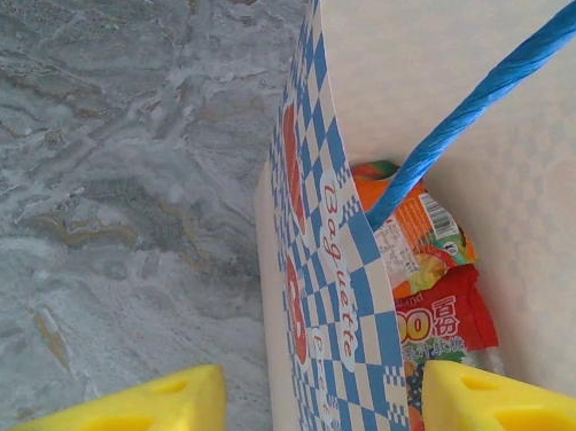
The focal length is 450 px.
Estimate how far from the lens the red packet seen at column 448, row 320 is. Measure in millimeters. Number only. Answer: 307
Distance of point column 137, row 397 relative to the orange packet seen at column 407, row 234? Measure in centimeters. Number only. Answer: 27.8
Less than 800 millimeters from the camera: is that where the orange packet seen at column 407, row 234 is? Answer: Yep.
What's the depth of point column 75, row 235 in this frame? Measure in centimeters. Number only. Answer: 35.5
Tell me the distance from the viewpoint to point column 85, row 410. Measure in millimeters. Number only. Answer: 72
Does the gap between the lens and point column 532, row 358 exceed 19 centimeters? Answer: Yep.
